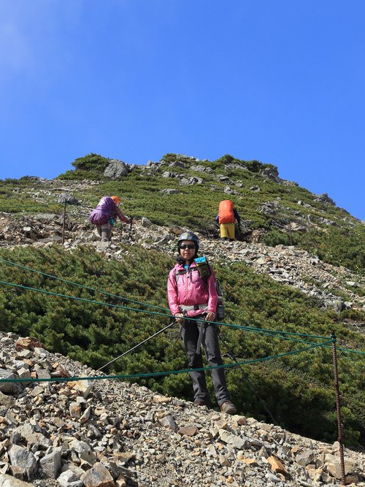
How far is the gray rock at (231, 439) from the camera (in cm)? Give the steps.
Endpoints: (218, 432), (248, 447)
Physical size: about 43.6 cm
Size in pixels = sqrt((248 - 218)^2 + (447 - 432)^2) = 34 px
Focal length: about 500 px
Distance = focal length * physical size / size in pixels = 500 * 43.6 / 34 = 641.2 cm
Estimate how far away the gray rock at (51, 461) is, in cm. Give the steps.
Endpoints: (53, 447), (53, 478)
Physical size: about 32.6 cm
Size in pixels = 478 - 447 = 31 px
Distance = focal length * physical size / size in pixels = 500 * 32.6 / 31 = 525.8 cm
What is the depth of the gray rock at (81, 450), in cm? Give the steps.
Endpoints: (73, 440), (95, 462)
Physical size: about 35.3 cm
Size in pixels = sqrt((95 - 73)^2 + (462 - 440)^2) = 31 px
Distance = focal length * physical size / size in pixels = 500 * 35.3 / 31 = 569.4 cm
